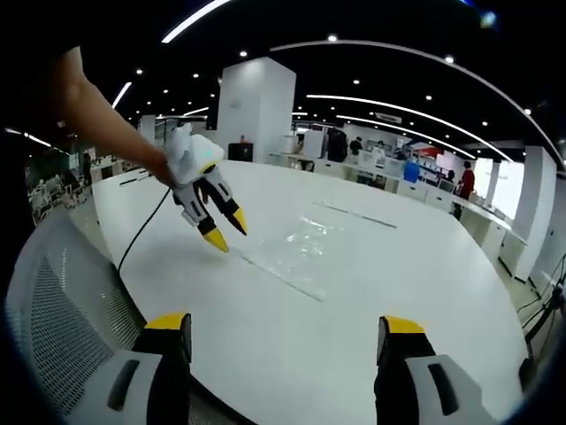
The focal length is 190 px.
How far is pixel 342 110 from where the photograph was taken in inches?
176.56

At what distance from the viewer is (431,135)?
12.249 feet

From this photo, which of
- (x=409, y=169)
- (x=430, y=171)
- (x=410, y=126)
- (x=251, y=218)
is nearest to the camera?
(x=251, y=218)

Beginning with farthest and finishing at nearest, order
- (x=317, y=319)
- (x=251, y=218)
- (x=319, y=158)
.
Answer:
1. (x=319, y=158)
2. (x=251, y=218)
3. (x=317, y=319)

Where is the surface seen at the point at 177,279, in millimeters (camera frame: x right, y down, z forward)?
(-167, 82, 253)

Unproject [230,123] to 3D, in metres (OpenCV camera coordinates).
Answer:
(-0.831, -1.625, 2.524)

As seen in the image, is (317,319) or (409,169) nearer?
(317,319)

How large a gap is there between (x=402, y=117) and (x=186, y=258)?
19.774 ft

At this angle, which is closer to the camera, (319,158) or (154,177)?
(154,177)

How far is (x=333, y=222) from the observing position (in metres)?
0.50

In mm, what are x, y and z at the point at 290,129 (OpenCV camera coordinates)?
(123, -1699, 2945)

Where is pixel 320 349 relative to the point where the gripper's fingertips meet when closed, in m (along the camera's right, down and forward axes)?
(0.031, 0.084, 0.050)

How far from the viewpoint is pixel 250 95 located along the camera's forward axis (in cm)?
221.7

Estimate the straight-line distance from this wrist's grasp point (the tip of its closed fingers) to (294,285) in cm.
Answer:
15.2

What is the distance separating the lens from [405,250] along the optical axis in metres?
0.39

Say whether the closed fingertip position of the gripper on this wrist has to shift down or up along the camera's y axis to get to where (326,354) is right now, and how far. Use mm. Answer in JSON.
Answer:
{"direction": "down", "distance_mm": 88}

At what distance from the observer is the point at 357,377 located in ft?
0.46

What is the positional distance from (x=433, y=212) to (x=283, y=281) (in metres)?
0.93

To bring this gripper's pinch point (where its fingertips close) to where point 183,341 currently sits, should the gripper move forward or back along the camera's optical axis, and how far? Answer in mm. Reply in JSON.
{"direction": "back", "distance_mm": 56}

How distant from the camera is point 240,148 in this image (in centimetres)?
246.8

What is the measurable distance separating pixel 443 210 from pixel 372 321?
234.0cm

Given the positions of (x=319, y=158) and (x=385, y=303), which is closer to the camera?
(x=385, y=303)

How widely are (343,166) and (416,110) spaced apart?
338.8 cm

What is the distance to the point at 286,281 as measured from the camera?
28.3cm

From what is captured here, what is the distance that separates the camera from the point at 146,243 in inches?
12.65

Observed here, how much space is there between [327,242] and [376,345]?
0.25 m

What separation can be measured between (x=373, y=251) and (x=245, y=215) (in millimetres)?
333
